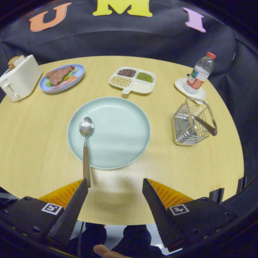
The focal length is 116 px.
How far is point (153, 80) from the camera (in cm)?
39.6
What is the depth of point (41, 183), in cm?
21.4
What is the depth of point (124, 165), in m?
0.231
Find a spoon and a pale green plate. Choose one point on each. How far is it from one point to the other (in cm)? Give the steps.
Spoon: pixel (86, 143), depth ≈ 24.8 cm
Pale green plate: pixel (123, 143), depth ≈ 27.2 cm
Gap across the image ≈ 8.4 cm
Depth gap = 27.2 - 24.8 = 2.4 cm
Straight-line distance = √(gap across the image² + depth gap²) = √(8.4² + 2.4²) = 8.7 cm
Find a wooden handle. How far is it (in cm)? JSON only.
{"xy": [205, 125], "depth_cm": 19.4}
